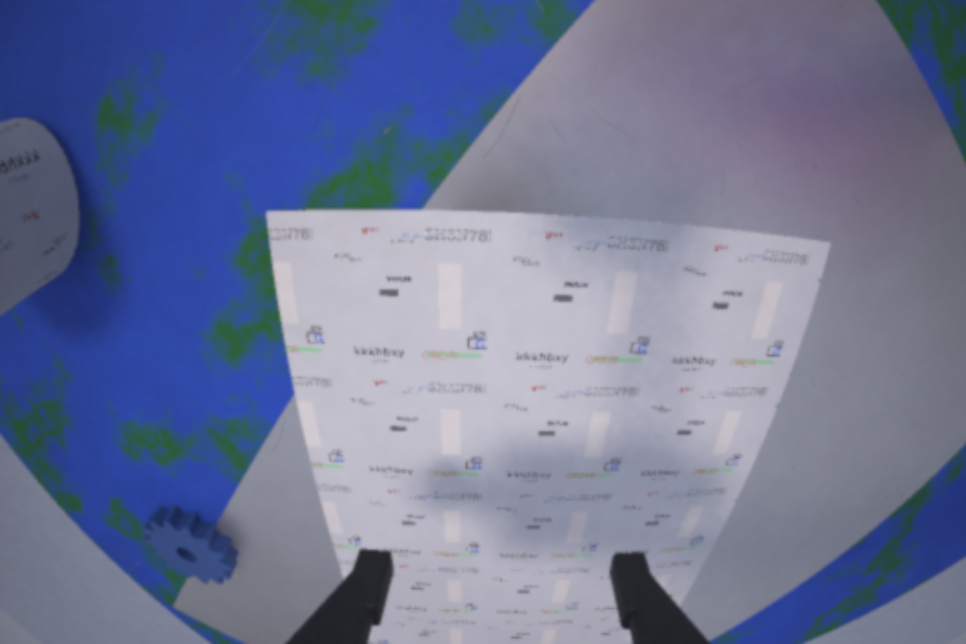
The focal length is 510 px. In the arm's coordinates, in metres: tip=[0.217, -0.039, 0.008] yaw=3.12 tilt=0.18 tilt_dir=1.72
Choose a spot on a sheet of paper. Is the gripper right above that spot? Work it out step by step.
Sheet of paper: pixel (532, 402)
Going straight down, the gripper lands at: (498, 421)
Gap right in the picture ≈ 0.014 m
Gap up in the picture ≈ 0.009 m
Picture right, in the arm's axes = (cos(yaw), sin(yaw)) = (cos(3.12), sin(3.12)) = (-1.000, 0.022)
Picture up, in the arm's axes = (-sin(yaw), cos(yaw)) = (-0.022, -1.000)
Move = gap right * picture right + gap up * picture up = 0.014 * (-1.000, 0.022) + 0.009 * (-0.022, -1.000) = (-0.014, -0.009) m
Goal = tip + move = (0.217, -0.039) + (-0.014, -0.009) = (0.203, -0.048) m
Distance to move = sqrt((-0.014)^2 + (-0.009)^2) = 0.017 m
Lined up (within 0.02 m)? 0.017 < 0.02, so yes
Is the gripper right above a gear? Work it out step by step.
Gear: pixel (193, 537)
Going straight down, the gripper lands at: (498, 421)
Gap right in the picture ≈ -0.167 m
Gap up in the picture ≈ -0.081 m
Picture right, in the arm's axes = (cos(yaw), sin(yaw)) = (cos(3.12), sin(3.12)) = (-1.000, 0.022)
Picture up, in the arm's axes = (-sin(yaw), cos(yaw)) = (-0.022, -1.000)
Move = gap right * picture right + gap up * picture up = -0.167 * (-1.000, 0.022) + (-0.081) * (-0.022, -1.000) = (0.169, 0.077) m
Goal = tip + move = (0.217, -0.039) + (0.169, 0.077) = (0.386, 0.038) m
Distance to move = sqrt(0.169^2 + 0.077^2) = 0.186 m
Lined up (within 0.02 m)? 0.186 >= 0.02, so no
